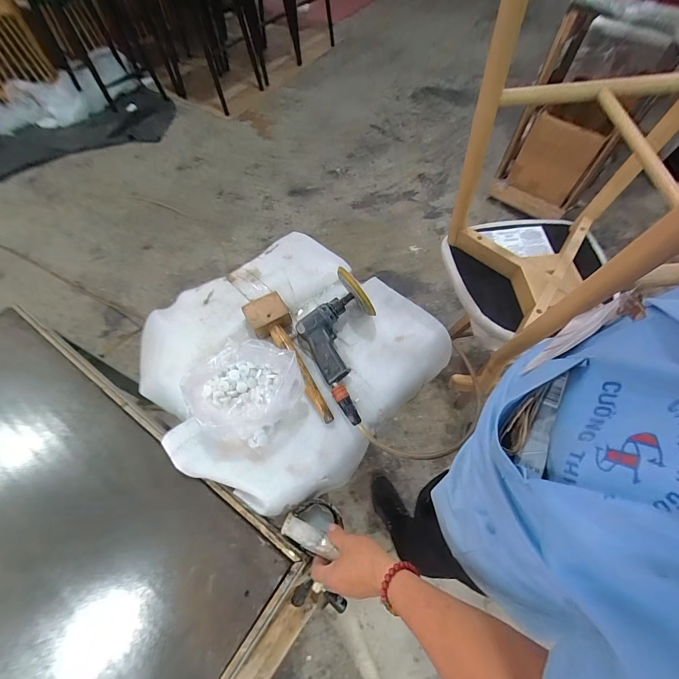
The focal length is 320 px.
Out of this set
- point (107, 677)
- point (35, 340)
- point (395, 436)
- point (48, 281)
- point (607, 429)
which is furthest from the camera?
point (48, 281)

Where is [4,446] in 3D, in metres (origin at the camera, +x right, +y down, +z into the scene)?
(-0.581, 0.186, 0.560)

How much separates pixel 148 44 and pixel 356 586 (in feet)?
9.237

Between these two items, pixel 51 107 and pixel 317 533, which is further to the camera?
pixel 51 107

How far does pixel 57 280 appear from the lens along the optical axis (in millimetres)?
1571

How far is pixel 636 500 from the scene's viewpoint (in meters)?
0.148

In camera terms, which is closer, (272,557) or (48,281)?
(272,557)

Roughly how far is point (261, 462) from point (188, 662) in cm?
25.4

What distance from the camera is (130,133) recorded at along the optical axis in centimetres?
194.7

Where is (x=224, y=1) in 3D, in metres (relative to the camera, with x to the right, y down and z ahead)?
(-0.622, -1.821, 1.741)

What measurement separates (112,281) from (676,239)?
6.331ft

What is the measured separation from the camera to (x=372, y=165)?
2040 millimetres

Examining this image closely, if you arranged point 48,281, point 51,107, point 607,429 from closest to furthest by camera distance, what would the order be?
point 607,429, point 48,281, point 51,107

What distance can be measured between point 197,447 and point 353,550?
0.287 m

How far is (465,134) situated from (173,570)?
2699 millimetres

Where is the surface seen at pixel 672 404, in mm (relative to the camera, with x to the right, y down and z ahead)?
(159, 31, 154)

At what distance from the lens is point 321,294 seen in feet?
2.303

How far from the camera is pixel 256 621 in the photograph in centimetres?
44.1

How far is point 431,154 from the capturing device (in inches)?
82.65

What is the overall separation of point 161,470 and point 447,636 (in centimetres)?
45.7

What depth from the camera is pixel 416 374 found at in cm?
64.4

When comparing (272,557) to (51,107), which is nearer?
(272,557)

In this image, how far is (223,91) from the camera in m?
2.183
